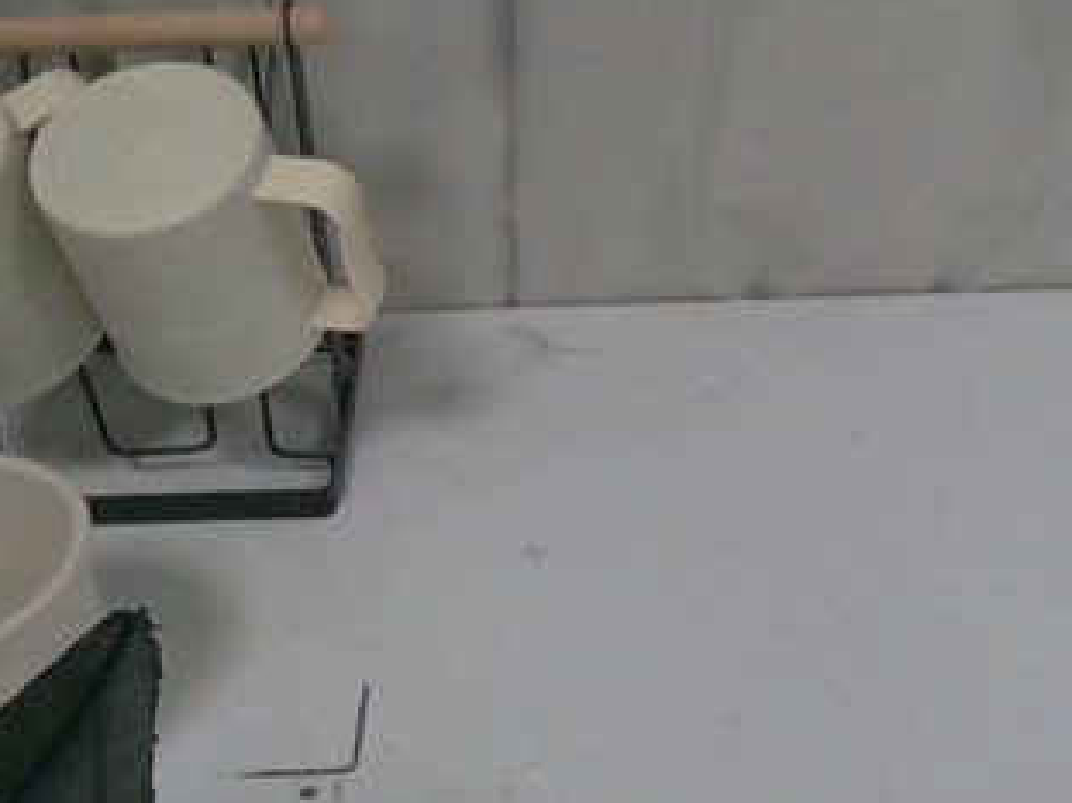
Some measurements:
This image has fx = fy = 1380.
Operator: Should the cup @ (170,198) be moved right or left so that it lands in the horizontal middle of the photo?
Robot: Right.
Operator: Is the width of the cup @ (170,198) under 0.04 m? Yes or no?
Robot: No.
